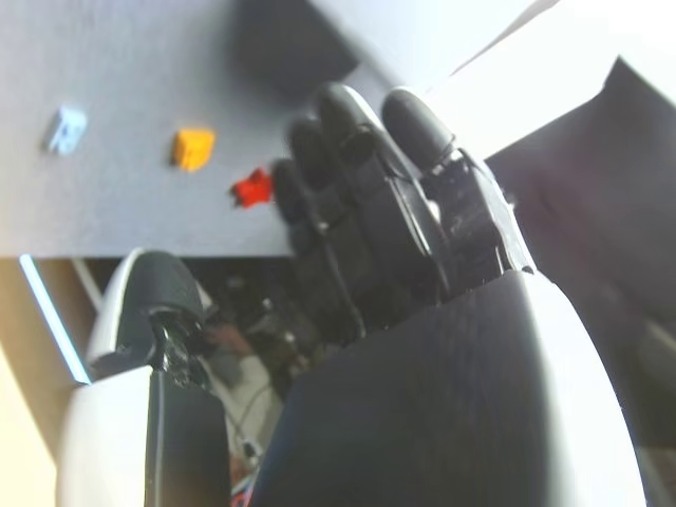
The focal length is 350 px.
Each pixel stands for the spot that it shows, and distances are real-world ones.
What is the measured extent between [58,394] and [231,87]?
0.473 meters

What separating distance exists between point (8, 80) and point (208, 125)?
0.145m

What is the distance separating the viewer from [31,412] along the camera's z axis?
16.99 inches

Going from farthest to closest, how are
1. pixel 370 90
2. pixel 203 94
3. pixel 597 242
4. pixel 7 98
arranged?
pixel 597 242 → pixel 370 90 → pixel 203 94 → pixel 7 98

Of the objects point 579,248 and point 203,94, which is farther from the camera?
point 579,248

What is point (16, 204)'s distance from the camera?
0.280 metres

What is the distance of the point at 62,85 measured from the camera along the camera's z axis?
0.229 m

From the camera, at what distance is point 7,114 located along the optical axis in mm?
223

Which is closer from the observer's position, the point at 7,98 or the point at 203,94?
the point at 7,98

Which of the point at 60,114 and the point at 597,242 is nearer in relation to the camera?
the point at 60,114

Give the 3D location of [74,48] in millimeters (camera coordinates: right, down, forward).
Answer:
(-183, -141, 215)

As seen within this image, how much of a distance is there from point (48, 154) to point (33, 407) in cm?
36.6

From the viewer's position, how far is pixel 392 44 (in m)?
0.185

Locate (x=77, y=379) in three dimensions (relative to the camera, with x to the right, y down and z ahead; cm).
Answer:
(-40.9, 15.8, 49.5)

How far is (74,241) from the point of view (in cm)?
35.3

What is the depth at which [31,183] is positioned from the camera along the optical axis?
10.76 inches

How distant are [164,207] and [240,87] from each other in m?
0.165

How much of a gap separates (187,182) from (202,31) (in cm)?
16.4

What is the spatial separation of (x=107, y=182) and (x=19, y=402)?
33.8 cm

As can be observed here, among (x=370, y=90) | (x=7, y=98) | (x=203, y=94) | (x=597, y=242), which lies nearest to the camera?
(x=7, y=98)

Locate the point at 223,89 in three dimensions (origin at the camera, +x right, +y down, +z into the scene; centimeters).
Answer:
(-12.3, -16.0, 30.8)

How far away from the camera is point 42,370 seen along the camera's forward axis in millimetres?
468

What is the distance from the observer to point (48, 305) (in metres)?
0.528
